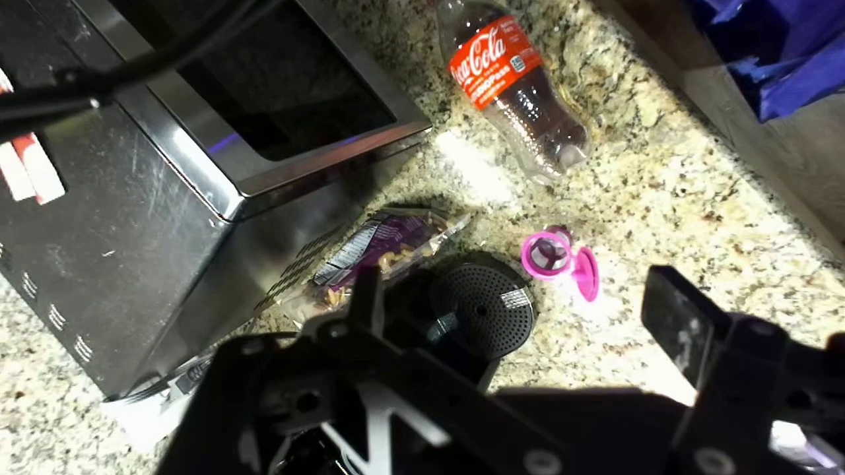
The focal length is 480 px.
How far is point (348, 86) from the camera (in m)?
0.447
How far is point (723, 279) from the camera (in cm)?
46.2
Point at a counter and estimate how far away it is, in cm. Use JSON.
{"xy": [667, 182], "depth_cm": 45.2}
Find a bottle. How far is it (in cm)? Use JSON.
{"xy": [509, 84], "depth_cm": 41.3}
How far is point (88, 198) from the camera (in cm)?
36.0
